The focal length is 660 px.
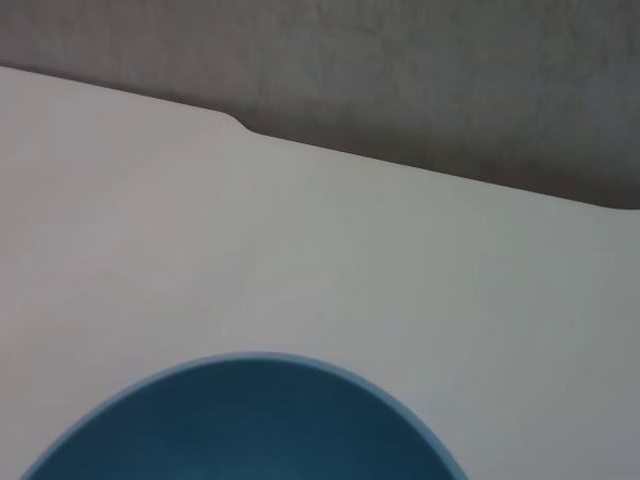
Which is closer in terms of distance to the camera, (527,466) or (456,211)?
(527,466)

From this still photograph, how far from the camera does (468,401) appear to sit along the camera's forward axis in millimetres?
364

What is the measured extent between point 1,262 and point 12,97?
0.274m

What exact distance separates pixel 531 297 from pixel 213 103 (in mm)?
389

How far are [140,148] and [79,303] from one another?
7.61 inches

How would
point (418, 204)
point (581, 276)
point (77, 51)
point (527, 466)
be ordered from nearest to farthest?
point (527, 466) < point (581, 276) < point (418, 204) < point (77, 51)

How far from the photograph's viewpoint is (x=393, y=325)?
408mm

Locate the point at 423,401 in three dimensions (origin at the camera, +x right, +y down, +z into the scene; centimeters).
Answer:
(5.7, 8.9, 36.4)

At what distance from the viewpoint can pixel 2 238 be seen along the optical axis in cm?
48.1

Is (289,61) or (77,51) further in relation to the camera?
(77,51)

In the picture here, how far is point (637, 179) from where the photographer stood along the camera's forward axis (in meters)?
0.518

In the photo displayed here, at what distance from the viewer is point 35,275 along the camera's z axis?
45.0cm

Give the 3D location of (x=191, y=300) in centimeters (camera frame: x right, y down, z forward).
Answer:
(-8.3, 3.9, 42.8)

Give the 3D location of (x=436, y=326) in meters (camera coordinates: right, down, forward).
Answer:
(0.072, 0.053, 0.406)

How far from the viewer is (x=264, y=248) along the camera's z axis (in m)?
0.468

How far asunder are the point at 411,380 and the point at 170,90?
0.441 m

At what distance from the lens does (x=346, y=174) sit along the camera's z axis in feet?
1.769

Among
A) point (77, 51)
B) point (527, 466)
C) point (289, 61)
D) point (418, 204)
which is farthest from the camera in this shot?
point (77, 51)

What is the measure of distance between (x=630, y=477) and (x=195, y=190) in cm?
35.8

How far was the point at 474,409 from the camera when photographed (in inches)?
14.14

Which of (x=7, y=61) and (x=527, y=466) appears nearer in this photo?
(x=527, y=466)

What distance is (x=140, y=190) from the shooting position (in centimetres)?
52.8

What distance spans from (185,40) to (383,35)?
0.672ft
